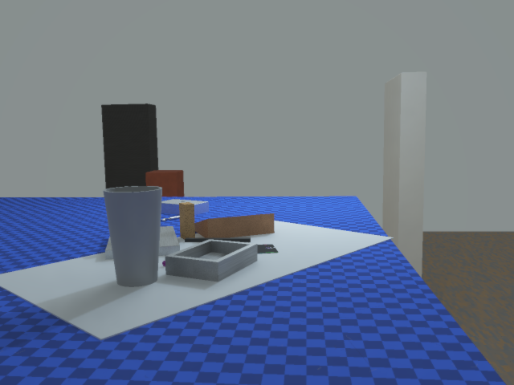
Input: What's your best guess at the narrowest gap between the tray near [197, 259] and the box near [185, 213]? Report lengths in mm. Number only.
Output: 114
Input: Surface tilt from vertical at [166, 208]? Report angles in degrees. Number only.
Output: 1
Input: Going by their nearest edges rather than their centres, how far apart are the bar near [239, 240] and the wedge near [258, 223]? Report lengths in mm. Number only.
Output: 10
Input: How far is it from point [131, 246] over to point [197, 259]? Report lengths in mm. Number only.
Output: 79
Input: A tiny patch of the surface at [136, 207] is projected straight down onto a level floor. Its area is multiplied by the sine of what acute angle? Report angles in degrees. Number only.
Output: 5
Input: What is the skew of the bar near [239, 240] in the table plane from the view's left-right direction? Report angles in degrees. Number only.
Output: 4
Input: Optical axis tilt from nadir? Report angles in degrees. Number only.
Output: 83
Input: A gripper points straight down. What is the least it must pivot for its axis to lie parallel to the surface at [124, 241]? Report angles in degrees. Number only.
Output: 5
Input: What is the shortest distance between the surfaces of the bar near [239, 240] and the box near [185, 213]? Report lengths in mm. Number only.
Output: 7
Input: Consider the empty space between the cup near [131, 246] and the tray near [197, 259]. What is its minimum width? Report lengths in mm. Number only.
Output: 12
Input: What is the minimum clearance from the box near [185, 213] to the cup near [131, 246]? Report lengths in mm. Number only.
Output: 190
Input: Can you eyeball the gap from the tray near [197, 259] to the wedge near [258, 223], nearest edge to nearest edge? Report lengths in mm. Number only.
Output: 104
